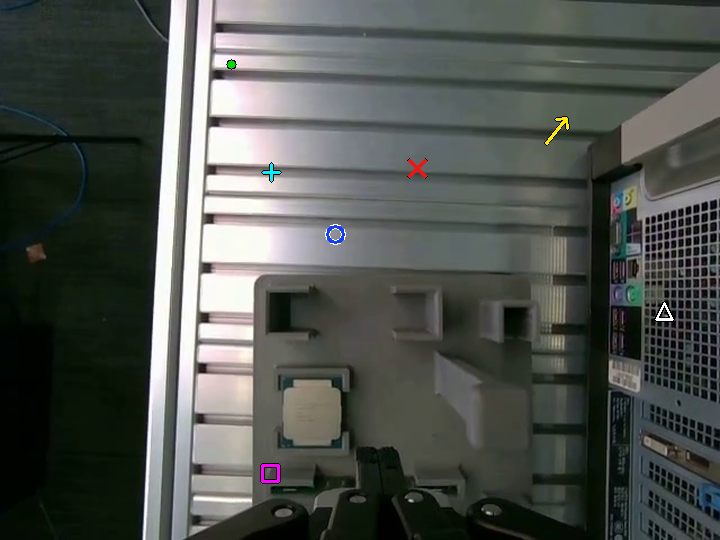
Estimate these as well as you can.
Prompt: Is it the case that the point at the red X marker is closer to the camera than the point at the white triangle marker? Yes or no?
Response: no

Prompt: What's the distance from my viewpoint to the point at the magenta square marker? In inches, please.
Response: Roughly 13.1 inches.

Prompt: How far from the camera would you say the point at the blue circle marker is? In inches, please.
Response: That's 14.1 inches.

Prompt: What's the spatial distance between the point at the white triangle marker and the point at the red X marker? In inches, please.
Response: Just about 7.9 inches.

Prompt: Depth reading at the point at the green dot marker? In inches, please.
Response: 14.3 inches or so.

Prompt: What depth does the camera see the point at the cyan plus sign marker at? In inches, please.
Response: About 14.2 inches.

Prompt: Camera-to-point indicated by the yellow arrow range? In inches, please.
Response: Roughly 14.2 inches from the viewpoint.

